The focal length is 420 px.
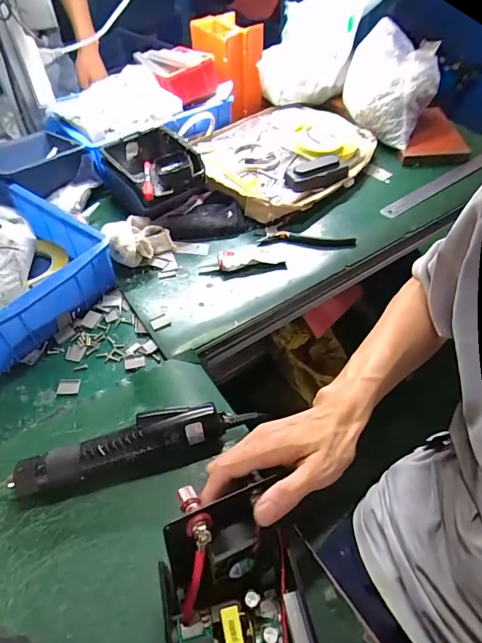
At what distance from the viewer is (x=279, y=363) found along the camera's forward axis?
1.28 metres

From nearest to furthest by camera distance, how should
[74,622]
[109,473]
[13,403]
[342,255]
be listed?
[74,622] → [109,473] → [13,403] → [342,255]

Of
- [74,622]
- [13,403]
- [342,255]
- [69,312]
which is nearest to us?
[74,622]

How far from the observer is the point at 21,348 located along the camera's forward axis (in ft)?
1.62

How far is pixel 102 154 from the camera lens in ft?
2.11

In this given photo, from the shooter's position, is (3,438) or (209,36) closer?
(3,438)

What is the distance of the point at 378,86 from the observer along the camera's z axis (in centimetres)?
71.5

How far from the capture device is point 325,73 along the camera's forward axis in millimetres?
797

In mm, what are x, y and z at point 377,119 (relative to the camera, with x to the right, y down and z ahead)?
(234, -346, 719)

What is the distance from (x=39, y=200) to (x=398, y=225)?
0.51m

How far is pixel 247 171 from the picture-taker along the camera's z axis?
2.260 ft

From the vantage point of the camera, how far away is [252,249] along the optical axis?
2.012 ft

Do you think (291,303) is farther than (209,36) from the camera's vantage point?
No

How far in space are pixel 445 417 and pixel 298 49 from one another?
0.94 m

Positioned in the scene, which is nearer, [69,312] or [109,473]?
[109,473]

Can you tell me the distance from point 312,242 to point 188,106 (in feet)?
1.11

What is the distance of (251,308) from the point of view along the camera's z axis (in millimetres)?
563

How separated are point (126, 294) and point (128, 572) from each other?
334 mm

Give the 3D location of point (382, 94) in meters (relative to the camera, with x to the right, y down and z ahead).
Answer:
(0.241, -0.386, 0.712)

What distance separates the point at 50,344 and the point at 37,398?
0.08 m

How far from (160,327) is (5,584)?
11.38 inches

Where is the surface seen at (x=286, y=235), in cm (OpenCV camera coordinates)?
(6.7, -12.8, 62.3)

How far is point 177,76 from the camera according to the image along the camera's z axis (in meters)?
0.69
